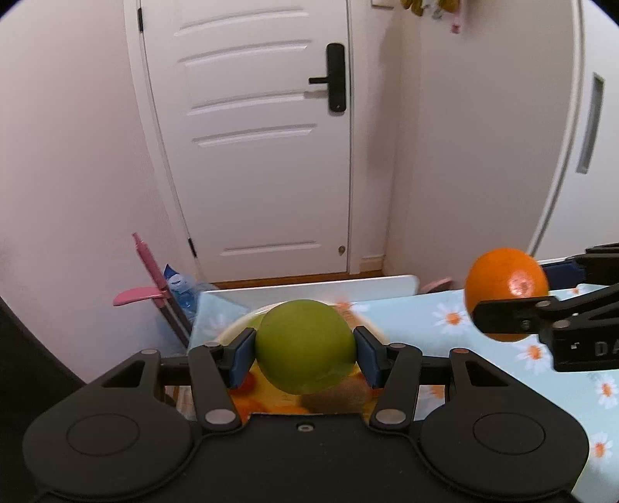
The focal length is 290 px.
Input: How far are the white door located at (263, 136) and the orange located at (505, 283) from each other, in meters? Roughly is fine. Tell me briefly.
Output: Roughly 1.07 m in a straight line.
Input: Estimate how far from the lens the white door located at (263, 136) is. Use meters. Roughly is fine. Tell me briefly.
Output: Roughly 1.03 m from the viewpoint.
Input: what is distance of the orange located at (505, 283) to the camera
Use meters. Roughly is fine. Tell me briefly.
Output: 0.13 m, roughly.
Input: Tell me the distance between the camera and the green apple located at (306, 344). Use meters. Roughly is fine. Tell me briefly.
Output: It's 0.12 m away.
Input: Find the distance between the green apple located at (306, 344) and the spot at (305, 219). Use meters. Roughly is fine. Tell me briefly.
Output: Close to 1.20 m.
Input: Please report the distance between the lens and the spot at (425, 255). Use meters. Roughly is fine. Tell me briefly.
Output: Looks like 0.96 m.
